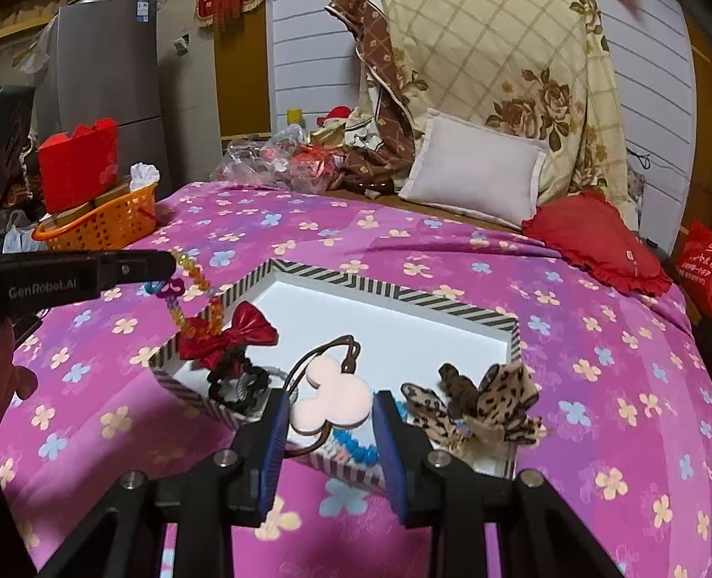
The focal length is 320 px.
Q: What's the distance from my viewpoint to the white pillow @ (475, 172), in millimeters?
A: Depth: 835 millimeters.
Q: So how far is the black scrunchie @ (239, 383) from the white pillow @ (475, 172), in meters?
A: Best guess: 0.852 meters.
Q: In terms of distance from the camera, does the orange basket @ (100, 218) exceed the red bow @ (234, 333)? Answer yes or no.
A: yes
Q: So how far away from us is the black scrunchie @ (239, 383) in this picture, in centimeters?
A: I'd say 26.5 centimeters.
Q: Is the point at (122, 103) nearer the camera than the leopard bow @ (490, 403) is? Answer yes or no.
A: no
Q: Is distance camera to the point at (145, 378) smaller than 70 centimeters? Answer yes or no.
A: yes
